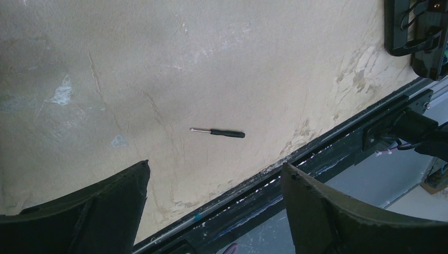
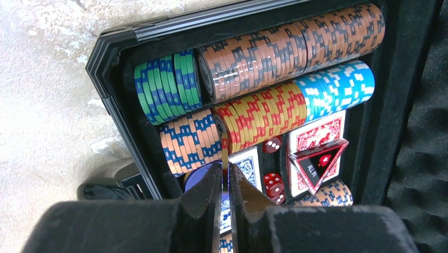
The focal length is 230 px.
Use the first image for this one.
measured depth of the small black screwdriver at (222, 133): 0.302 m
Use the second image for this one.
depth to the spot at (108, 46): 0.104 m
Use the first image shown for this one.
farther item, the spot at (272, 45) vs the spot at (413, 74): The spot at (413, 74)
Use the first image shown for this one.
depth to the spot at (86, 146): 0.231 m
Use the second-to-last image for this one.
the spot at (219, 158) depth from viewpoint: 0.328 m
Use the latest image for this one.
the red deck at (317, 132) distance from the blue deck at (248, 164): 0.077 m
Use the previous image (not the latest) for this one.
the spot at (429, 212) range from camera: 2.245 m
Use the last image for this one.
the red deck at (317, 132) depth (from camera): 0.224 m
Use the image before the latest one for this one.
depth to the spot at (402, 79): 0.445 m
